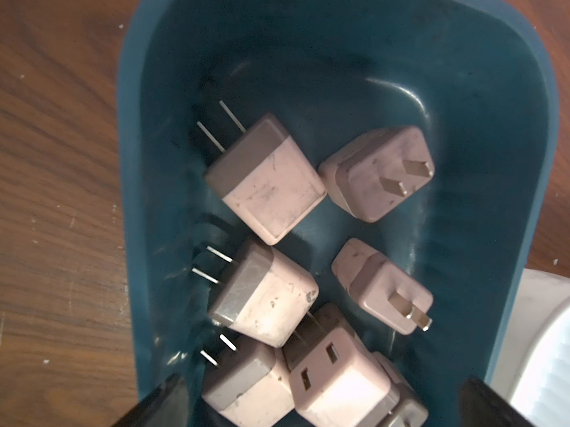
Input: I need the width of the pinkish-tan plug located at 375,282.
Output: 2.5 cm
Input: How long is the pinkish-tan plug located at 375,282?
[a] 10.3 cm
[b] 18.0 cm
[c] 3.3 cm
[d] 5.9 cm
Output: d
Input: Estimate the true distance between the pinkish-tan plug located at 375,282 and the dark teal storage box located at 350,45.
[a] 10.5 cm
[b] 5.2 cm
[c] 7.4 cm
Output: a
